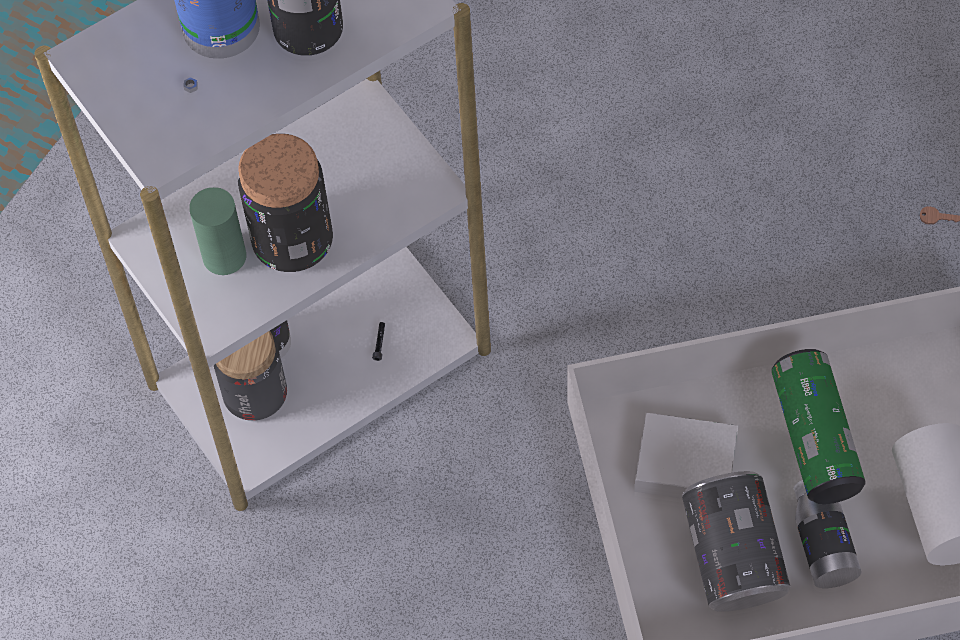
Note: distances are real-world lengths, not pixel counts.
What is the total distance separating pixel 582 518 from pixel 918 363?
1.169 feet

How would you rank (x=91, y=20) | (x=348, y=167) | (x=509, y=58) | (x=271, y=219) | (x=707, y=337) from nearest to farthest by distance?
(x=271, y=219)
(x=348, y=167)
(x=707, y=337)
(x=509, y=58)
(x=91, y=20)

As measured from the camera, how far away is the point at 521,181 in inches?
92.85

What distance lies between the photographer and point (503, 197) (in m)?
2.35

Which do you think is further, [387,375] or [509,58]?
[509,58]

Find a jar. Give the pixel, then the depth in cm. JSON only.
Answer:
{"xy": [285, 203], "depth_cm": 189.6}

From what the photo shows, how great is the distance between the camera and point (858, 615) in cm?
212.2

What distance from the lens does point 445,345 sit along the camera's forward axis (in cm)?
225.5

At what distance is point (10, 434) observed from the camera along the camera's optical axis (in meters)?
2.24

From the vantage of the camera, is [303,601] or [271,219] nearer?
[271,219]

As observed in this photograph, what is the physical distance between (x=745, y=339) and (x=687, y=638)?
0.28 meters

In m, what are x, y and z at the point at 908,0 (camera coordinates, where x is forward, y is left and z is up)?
(2.449, -0.443, 0.331)

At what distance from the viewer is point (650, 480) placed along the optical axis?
7.097 ft

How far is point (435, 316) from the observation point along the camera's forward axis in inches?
89.38

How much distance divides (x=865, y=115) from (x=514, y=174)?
359mm

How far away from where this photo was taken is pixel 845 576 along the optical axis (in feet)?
6.95

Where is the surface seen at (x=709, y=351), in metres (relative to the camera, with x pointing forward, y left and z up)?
(2.197, -0.213, -0.029)

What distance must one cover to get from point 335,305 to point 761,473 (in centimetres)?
43.8
